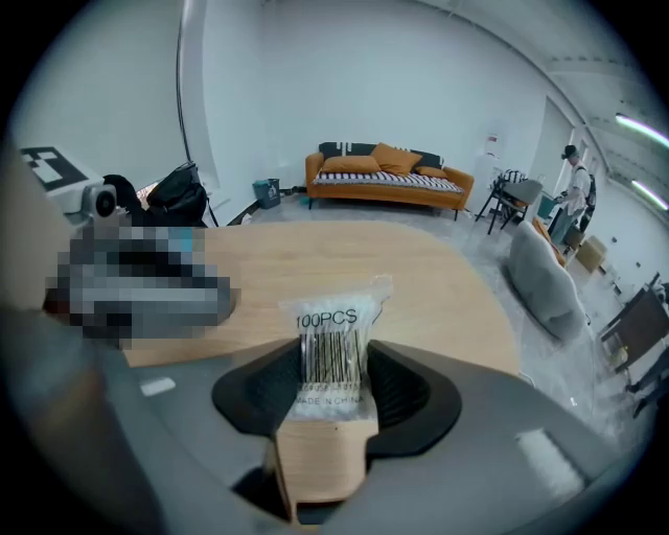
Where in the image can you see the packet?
[336, 312]

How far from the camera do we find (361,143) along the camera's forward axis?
160.1 centimetres

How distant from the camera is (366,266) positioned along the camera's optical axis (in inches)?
11.72

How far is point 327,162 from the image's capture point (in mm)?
1353

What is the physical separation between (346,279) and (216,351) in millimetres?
229

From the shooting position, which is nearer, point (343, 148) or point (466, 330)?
point (466, 330)

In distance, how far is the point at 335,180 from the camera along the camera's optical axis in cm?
133.0

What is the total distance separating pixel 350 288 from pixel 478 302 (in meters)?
0.242

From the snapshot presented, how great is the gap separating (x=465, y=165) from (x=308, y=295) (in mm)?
2663

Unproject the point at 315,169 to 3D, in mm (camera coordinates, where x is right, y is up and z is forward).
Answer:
(-203, 873, 1332)

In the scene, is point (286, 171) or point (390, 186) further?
point (286, 171)

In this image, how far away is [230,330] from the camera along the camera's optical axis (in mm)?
193

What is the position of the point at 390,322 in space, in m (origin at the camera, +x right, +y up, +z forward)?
(0.077, -0.085, 0.213)

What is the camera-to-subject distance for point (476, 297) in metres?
0.238

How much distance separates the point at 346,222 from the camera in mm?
430

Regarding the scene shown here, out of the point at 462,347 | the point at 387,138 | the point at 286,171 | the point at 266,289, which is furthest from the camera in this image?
the point at 286,171

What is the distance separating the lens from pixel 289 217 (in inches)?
58.77

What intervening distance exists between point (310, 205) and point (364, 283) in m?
1.542
